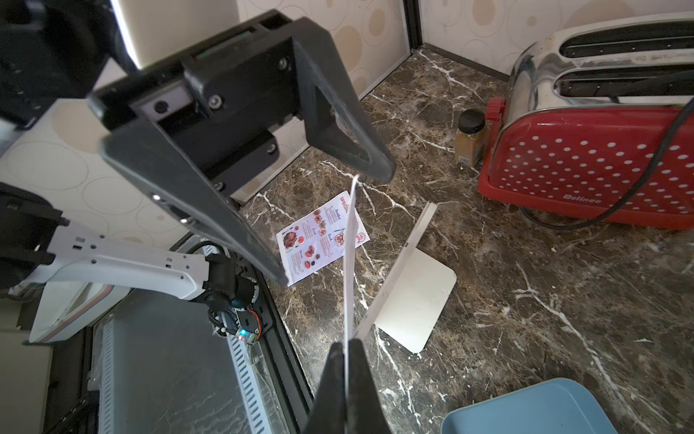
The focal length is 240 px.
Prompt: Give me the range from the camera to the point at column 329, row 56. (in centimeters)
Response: approx. 12.2 centimeters

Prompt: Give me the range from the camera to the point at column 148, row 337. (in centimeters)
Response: approx. 62.6 centimeters

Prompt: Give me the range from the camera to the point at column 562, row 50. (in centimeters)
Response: approx. 31.7 centimeters

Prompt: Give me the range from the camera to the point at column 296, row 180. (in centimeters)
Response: approx. 67.2 centimeters

